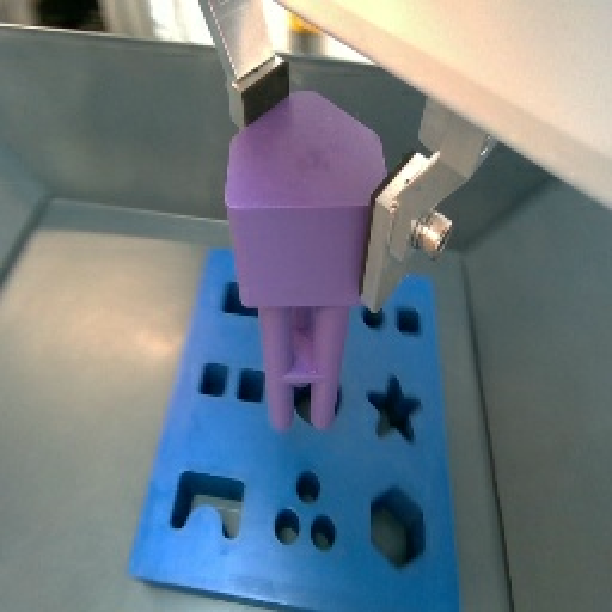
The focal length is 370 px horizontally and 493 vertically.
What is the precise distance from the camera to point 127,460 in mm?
337

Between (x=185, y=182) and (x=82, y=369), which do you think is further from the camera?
(x=185, y=182)

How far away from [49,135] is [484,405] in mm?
533

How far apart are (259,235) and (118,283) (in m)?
0.360

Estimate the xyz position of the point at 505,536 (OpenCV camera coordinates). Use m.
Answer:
(0.174, 0.146, 0.311)

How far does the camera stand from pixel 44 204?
1.555ft

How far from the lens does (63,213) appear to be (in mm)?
470

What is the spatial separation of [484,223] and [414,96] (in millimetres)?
140

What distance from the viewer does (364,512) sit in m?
0.275

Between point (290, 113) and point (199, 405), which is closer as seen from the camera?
point (290, 113)

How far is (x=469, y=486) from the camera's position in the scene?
1.098 feet

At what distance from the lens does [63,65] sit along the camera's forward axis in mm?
386

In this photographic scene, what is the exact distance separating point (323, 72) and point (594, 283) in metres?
0.286

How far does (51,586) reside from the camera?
29.1cm

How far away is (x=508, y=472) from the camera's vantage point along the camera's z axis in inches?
12.83

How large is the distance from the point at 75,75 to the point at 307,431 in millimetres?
367

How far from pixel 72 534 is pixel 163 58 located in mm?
340

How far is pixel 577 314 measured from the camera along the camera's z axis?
0.320m

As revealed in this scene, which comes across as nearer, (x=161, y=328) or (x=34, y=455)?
(x=34, y=455)

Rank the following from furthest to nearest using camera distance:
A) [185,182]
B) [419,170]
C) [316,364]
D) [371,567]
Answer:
[185,182]
[371,567]
[316,364]
[419,170]

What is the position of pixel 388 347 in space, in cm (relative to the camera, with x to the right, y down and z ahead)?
(8.1, 2.9, 33.7)

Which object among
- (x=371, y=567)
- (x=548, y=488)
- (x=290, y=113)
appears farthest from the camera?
(x=548, y=488)

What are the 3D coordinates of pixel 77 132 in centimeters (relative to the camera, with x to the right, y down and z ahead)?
(-25.7, -15.1, 42.9)
